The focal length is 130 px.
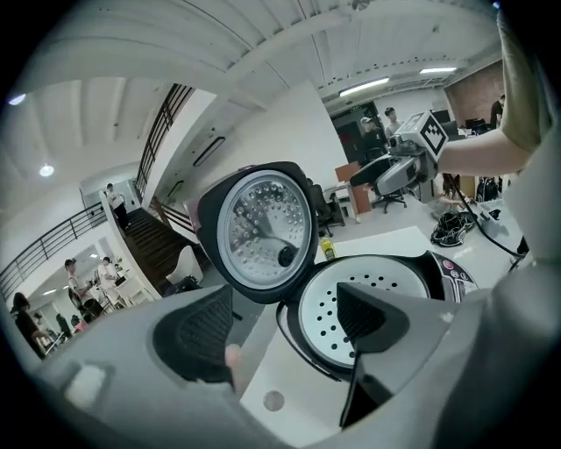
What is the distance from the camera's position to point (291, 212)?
0.293 m

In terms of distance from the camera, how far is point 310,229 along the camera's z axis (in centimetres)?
33.4

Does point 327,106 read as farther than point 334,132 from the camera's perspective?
Yes

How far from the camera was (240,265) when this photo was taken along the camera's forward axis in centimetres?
20.3

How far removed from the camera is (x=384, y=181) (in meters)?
0.156

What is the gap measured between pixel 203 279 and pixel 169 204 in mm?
3532

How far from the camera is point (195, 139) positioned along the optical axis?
7.526 feet

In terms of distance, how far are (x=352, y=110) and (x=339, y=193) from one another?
12.509 feet

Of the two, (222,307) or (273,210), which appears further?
(273,210)

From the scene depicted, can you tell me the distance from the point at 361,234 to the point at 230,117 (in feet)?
10.724

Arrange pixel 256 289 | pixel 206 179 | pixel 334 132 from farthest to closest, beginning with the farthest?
pixel 206 179 > pixel 334 132 > pixel 256 289

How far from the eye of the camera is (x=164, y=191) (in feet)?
11.048

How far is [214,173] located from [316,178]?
2.699m

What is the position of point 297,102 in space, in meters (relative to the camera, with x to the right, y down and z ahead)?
(0.282, -2.266, 2.022)

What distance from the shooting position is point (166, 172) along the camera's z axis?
2.340 m

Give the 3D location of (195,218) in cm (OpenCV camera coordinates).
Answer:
(-10.8, -0.2, 14.7)

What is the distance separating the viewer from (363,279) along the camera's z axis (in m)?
0.271

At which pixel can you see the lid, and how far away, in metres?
(264,232), 0.244 metres
